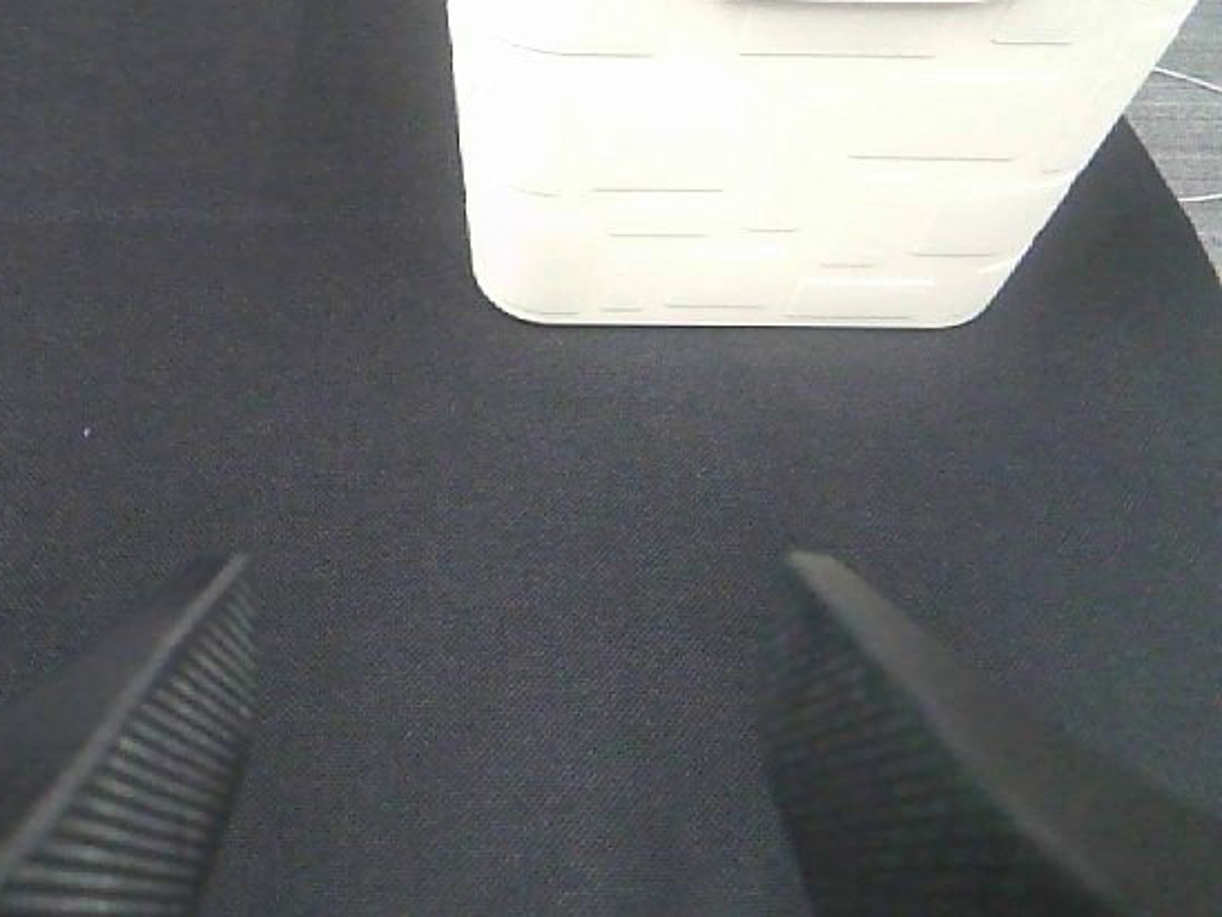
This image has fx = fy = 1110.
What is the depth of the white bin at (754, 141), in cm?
34.7
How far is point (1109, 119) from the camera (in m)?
0.359
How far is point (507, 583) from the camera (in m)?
0.380
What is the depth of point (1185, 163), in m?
0.519
